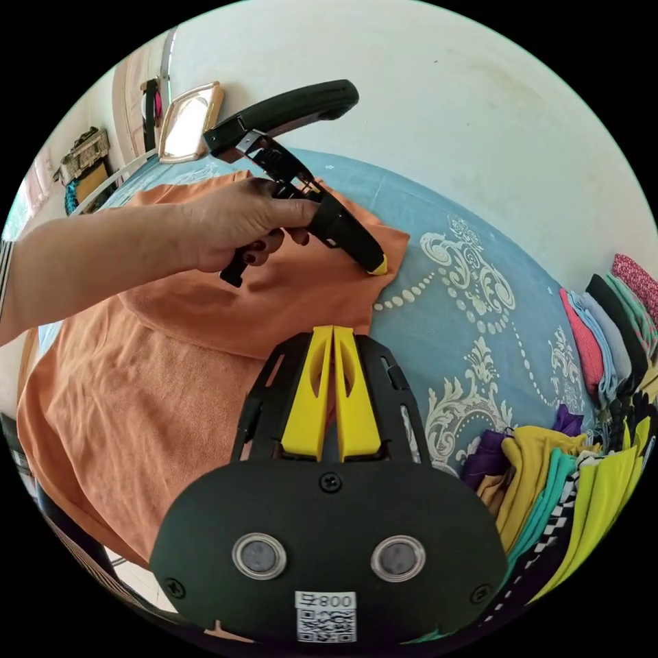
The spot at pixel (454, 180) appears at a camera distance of 0.385 m.
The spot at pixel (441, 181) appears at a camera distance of 0.405 m.
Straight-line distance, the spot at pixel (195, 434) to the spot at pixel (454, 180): 0.765 m.
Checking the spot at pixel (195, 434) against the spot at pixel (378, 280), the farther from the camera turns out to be the spot at pixel (378, 280).
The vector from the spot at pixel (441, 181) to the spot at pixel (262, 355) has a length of 0.652 m.
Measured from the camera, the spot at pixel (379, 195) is 0.349 m away.
